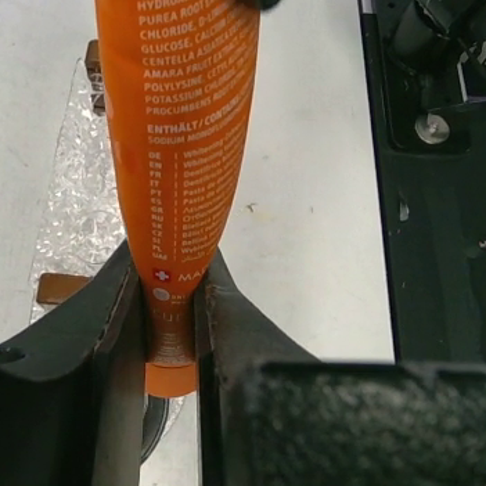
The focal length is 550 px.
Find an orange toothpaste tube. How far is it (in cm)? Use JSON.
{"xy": [176, 40], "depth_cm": 7.3}
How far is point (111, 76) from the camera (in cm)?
8.0
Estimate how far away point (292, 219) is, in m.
0.438
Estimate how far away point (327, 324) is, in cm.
41.0
